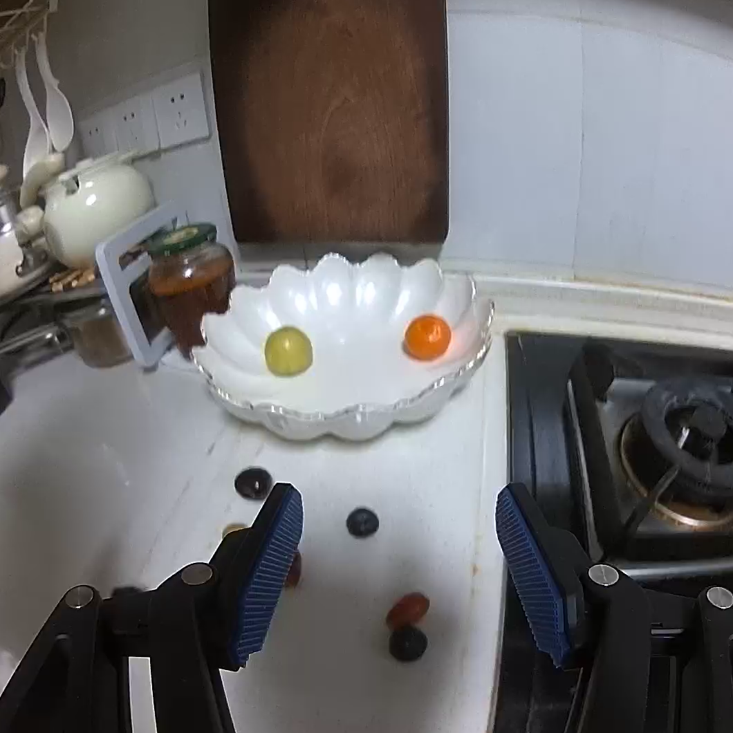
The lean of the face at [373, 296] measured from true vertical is 42°.
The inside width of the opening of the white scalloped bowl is 27 cm.
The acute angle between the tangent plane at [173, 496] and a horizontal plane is 0°.
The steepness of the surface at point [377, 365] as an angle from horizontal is 1°.
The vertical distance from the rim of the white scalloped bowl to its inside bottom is 6 cm.
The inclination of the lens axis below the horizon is 36°.
